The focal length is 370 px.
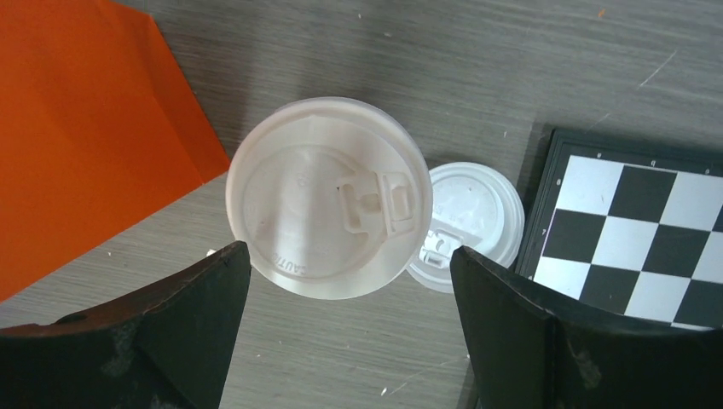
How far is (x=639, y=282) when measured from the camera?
258 millimetres

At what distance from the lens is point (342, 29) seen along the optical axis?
24.0 cm

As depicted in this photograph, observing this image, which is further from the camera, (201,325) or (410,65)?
(410,65)

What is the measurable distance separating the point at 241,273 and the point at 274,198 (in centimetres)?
3.2

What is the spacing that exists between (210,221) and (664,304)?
0.34 metres

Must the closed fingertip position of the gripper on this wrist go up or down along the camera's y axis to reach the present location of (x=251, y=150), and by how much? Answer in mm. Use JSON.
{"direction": "up", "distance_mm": 41}

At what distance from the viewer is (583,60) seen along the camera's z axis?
240 millimetres

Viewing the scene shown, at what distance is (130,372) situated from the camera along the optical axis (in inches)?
2.80

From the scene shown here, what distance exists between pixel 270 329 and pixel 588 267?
24.5 centimetres

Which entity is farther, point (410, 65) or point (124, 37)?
point (410, 65)

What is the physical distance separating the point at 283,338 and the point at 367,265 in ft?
0.59

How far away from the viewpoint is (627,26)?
23.3cm

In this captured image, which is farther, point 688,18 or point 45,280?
point 45,280

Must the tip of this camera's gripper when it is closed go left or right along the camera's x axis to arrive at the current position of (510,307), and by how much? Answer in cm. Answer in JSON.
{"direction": "right", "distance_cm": 4.2}

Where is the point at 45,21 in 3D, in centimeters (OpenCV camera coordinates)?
(-12.7, -7.7, 14.9)

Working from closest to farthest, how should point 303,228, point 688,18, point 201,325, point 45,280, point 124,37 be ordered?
1. point 201,325
2. point 303,228
3. point 124,37
4. point 688,18
5. point 45,280

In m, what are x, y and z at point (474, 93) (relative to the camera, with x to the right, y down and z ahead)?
(0.079, -0.078, 0.248)

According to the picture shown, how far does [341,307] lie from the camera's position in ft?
0.97

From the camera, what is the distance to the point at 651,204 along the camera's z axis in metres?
0.24

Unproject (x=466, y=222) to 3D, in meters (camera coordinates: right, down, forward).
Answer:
(0.079, 0.010, 0.266)

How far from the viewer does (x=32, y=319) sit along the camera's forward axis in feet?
1.01

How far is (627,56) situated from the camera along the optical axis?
0.781 ft

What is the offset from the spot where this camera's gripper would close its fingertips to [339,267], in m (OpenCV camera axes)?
(-0.004, 0.007, 0.010)

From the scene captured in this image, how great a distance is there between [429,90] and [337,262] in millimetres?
148

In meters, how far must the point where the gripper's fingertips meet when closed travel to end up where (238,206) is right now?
0.05

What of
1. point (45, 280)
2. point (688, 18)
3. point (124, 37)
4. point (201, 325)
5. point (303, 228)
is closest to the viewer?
point (201, 325)

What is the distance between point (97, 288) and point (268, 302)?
14.2cm
